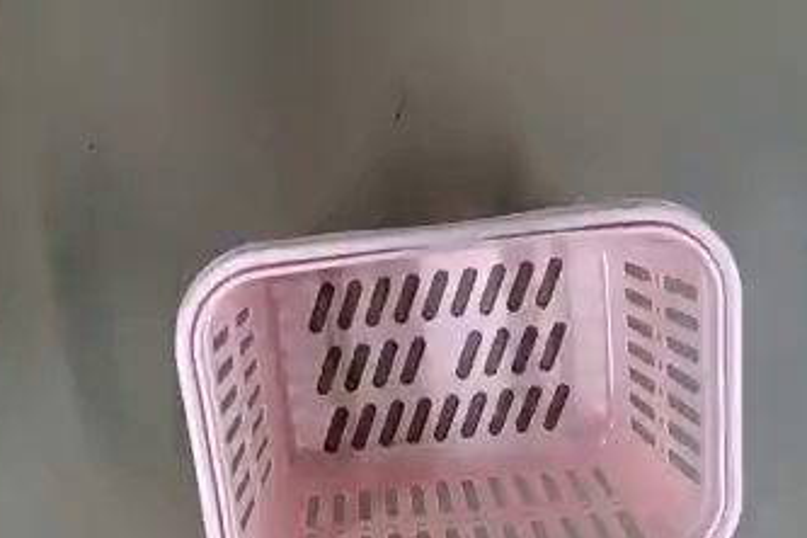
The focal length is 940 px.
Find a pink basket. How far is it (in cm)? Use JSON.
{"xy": [466, 415], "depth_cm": 62.1}
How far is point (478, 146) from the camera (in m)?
0.577
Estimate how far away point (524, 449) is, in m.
0.625
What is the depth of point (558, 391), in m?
0.615
